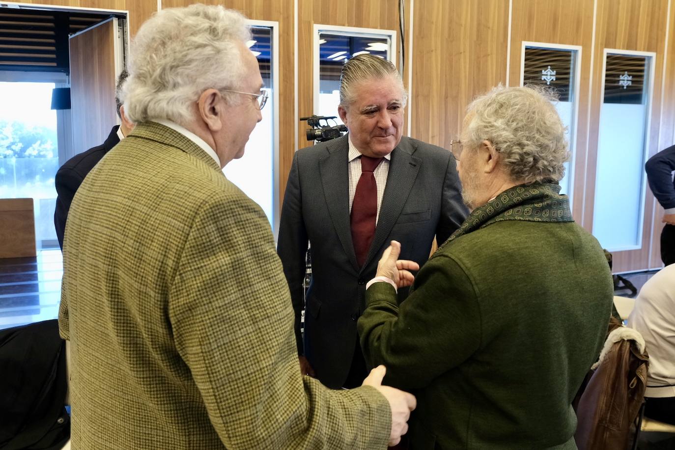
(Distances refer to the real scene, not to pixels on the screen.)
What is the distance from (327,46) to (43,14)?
3.59m

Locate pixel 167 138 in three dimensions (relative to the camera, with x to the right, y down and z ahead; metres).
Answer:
(-0.30, -0.16, 0.99)

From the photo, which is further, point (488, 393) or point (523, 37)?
point (523, 37)

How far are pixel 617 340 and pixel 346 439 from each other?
1465 millimetres

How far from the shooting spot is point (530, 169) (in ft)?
4.33

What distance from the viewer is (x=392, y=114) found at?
2.09 meters

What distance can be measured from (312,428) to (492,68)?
17.2 ft

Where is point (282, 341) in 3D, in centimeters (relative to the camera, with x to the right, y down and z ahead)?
(-9, 19, 90)

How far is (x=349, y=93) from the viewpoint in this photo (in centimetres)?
214

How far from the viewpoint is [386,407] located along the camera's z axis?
108cm

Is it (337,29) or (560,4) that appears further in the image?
(560,4)

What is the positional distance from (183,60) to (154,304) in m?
0.44

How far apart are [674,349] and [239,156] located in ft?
6.70

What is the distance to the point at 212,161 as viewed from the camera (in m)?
1.03

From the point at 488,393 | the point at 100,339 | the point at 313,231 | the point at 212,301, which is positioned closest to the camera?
the point at 212,301

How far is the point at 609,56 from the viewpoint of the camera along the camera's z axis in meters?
6.18

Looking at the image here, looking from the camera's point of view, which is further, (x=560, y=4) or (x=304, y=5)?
(x=560, y=4)

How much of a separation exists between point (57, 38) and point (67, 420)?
623 centimetres

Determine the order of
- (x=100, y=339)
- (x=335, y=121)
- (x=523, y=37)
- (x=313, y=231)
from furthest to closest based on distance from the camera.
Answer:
(x=523, y=37)
(x=335, y=121)
(x=313, y=231)
(x=100, y=339)

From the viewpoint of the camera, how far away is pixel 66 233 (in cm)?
107

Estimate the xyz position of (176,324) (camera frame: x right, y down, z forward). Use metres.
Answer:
(-0.25, 0.15, 0.85)

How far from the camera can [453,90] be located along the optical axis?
5410mm

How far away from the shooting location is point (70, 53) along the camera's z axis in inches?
196
